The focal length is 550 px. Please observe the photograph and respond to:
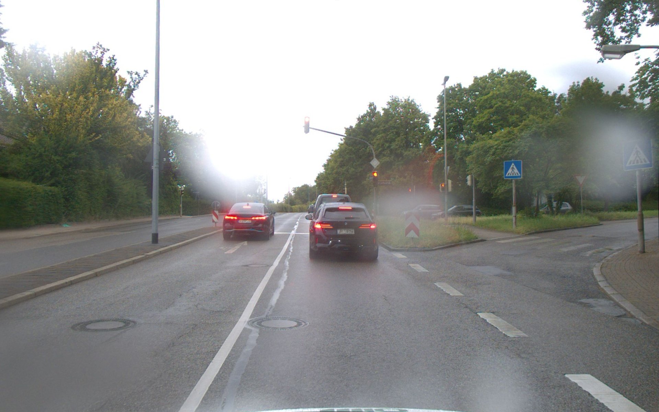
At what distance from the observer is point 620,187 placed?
2268 inches

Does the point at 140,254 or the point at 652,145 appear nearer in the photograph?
the point at 140,254

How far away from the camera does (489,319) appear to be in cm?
754

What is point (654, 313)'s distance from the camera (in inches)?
312

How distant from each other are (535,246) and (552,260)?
14.4 feet

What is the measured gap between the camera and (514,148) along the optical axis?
92.3 ft

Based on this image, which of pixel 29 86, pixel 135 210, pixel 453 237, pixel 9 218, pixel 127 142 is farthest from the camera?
pixel 135 210

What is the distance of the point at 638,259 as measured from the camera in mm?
14420

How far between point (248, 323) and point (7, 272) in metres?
8.11

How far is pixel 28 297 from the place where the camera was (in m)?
8.54

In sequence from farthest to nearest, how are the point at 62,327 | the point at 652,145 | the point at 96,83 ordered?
the point at 96,83
the point at 652,145
the point at 62,327

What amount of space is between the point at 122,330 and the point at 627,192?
72.9 meters

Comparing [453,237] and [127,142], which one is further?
[127,142]

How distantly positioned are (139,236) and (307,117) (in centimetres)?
1055

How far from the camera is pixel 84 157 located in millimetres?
33653

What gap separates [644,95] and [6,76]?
34.5m

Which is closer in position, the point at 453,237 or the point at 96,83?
the point at 453,237

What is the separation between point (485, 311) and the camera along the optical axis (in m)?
8.06

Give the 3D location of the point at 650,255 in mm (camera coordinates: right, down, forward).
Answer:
(8575, 1369, 15046)

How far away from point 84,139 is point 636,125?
31.6 meters

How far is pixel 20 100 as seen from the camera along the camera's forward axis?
1344 inches

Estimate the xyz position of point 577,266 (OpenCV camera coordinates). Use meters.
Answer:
(5.91, 1.49, 13.53)

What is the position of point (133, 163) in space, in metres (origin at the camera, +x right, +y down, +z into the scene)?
(-17.24, -3.17, 47.38)
